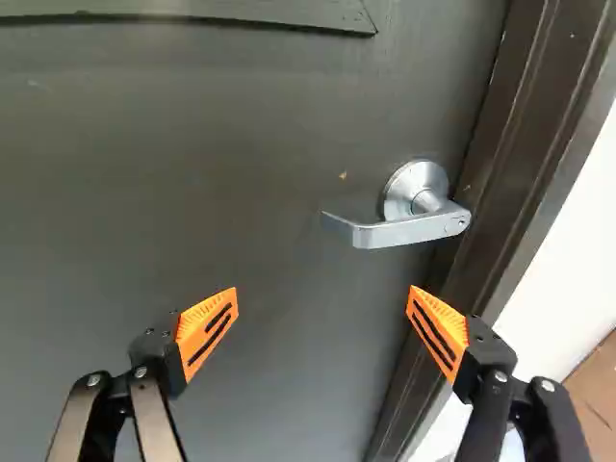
Of the point at <340, 61> and the point at <343, 201>, which lies nearer to the camera? Tell me briefly.
Answer:
The point at <340, 61> is nearer the lens.
Point to the silver handle, then give the depth in cm. If something is missing from the image, reply "N/A".
Answer:
<416, 228>, 20.7 centimeters
Estimate how far the point at <173, 64> lies from the point at <326, 58> in the physical scene. Tell me briefly.
Answer:
Roughly 11.2 centimeters in a straight line.
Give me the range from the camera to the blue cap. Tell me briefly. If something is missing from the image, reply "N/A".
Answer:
N/A
